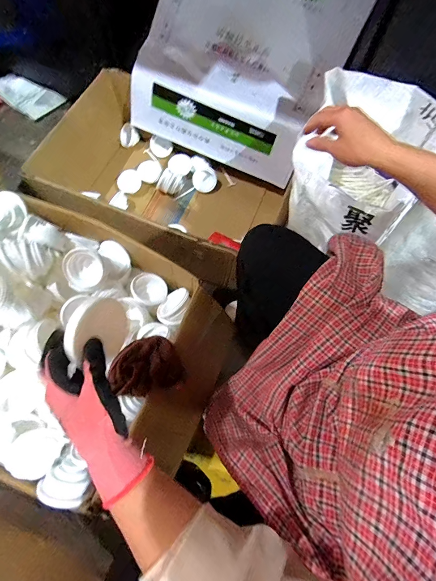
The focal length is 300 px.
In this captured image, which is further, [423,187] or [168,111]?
[168,111]

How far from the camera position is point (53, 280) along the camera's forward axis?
66.1 cm

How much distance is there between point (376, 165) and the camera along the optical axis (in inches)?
16.19

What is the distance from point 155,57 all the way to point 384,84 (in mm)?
637

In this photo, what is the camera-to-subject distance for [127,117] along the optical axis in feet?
3.450

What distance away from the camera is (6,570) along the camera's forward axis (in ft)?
1.419

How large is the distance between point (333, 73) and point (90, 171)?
2.708ft

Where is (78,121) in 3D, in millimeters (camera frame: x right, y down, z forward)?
(-468, -569, 1001)

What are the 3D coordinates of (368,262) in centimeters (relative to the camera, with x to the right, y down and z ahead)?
(24.8, -4.6, 49.2)

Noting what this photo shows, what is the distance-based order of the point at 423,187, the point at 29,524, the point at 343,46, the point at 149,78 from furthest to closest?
the point at 149,78, the point at 343,46, the point at 29,524, the point at 423,187

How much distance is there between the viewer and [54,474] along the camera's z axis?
17.85 inches

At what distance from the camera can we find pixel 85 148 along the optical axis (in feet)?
3.420

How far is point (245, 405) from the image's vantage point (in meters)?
0.557

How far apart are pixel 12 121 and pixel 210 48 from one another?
0.847m

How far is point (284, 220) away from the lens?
2.504 ft

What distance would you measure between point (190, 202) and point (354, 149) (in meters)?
0.710

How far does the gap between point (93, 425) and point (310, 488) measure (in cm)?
27.8

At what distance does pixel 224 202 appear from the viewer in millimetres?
1072

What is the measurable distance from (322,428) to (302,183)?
0.478m

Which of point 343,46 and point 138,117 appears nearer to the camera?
point 343,46

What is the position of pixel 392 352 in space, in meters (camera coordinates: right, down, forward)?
(0.183, 0.065, 0.313)

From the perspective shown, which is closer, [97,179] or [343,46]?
[343,46]

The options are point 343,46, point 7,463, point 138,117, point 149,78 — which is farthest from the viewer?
point 138,117
